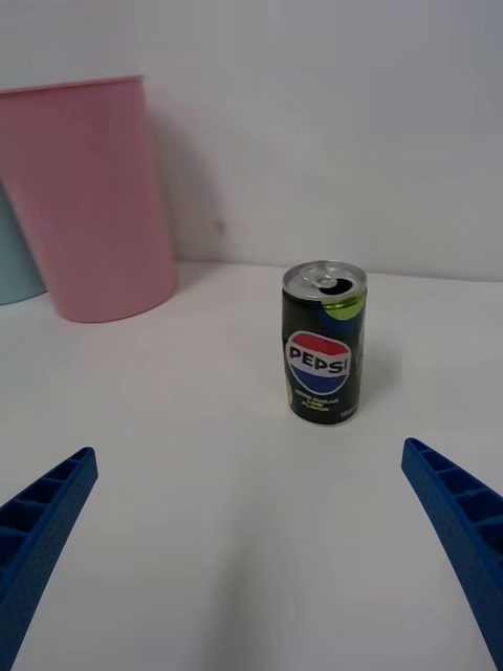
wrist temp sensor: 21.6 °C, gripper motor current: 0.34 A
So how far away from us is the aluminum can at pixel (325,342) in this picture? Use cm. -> 25.1 cm.
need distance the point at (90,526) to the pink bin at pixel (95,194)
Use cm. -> 28.6 cm.
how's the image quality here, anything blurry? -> The lighting is soft and a bit dim, and the image is slightly blurry, especially in the background.
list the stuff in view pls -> soda can, pink bin, light blue bin, blue gripper fingers
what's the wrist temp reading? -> 21.6 °C
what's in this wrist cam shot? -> A small, opened Pepsi can stands on a white surface between the blue gripper fingers, with a pink bin and part of a light blue one behind it.
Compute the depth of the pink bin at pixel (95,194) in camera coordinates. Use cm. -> 38.0 cm.
